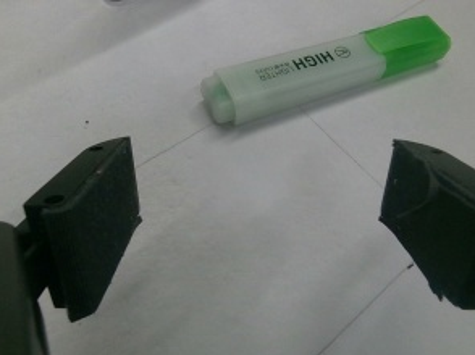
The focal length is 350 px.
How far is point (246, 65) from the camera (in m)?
0.148
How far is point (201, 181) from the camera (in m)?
0.137
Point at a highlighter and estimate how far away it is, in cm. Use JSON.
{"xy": [328, 68], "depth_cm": 15.2}
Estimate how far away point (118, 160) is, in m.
0.095
